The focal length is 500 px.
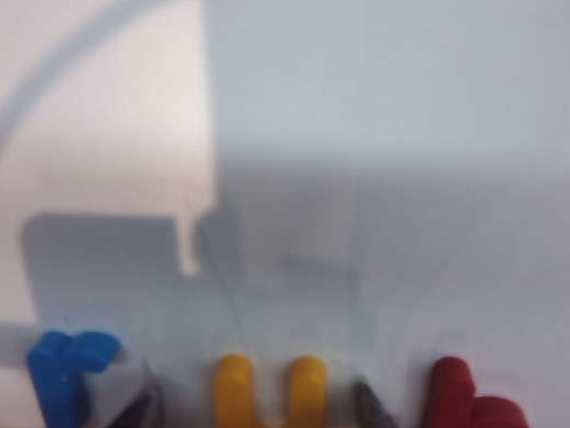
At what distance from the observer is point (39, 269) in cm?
9.8

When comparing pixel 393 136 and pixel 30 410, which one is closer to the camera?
pixel 393 136

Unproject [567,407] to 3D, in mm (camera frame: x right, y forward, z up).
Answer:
(56, 99, -38)

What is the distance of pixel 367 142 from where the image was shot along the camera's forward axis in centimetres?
8.1

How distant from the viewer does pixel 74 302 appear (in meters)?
0.100

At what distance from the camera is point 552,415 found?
0.100m

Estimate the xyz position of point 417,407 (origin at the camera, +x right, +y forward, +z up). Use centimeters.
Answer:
(2.7, 10.2, -3.9)

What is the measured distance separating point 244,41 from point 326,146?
0.069 ft

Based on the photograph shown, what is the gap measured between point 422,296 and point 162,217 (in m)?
0.049

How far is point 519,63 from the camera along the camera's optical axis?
0.243 ft

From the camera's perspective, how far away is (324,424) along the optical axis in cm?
10.2

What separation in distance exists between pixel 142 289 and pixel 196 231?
0.056ft

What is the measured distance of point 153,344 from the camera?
0.103m

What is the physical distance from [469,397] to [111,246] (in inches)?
2.82

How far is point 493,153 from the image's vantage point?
0.080 meters

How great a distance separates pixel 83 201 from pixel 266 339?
43mm

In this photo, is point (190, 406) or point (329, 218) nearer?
point (329, 218)

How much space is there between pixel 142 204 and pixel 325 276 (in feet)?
0.116

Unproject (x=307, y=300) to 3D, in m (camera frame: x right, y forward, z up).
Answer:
(0.004, 0.095, -0.016)

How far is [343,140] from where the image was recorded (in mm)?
82
